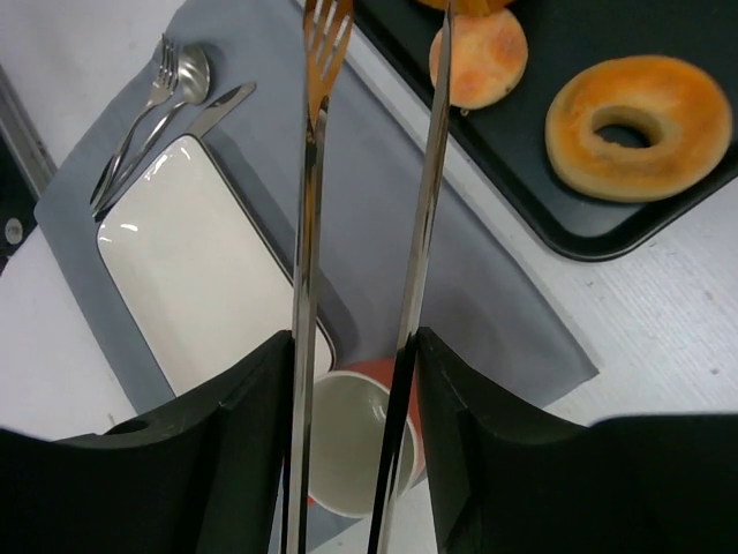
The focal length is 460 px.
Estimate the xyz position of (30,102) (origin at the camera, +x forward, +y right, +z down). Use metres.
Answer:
(0.517, -0.391, -0.204)

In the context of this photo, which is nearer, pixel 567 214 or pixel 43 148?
pixel 567 214

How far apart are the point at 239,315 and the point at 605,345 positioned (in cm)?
28.0

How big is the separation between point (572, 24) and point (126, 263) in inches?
16.27

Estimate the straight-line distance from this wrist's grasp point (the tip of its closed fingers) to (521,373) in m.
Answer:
0.197

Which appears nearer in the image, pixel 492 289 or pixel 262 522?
pixel 262 522

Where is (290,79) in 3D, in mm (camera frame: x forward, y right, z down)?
(380, -68, -169)

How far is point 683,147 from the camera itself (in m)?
0.245

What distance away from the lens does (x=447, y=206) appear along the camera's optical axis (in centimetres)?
32.5

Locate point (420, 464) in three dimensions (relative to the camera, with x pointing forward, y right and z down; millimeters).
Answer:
(245, 26, 99)

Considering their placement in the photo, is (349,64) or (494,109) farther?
(349,64)

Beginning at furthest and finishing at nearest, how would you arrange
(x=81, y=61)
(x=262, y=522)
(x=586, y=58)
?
(x=81, y=61)
(x=586, y=58)
(x=262, y=522)

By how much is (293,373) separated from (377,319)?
21.3 centimetres

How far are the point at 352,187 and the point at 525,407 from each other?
296 millimetres

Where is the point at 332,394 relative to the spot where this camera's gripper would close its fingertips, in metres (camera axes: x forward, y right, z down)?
(0.125, -0.018, 0.049)

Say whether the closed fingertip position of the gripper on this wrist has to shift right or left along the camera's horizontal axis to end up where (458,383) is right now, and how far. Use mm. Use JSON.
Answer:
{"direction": "right", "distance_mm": 23}

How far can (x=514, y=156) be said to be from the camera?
315 mm

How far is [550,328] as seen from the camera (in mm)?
299

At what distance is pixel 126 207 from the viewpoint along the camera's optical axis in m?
0.416

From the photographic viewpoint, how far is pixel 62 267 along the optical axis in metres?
0.484

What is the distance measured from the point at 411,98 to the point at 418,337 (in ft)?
0.849

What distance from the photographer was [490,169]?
0.304 m

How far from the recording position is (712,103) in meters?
0.240

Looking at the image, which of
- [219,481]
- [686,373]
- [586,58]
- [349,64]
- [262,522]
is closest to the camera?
[219,481]

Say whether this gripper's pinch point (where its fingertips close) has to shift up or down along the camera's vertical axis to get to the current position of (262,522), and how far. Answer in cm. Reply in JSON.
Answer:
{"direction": "down", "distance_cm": 3.7}

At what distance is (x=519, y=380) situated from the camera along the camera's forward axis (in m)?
0.309

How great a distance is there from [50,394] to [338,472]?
402 mm
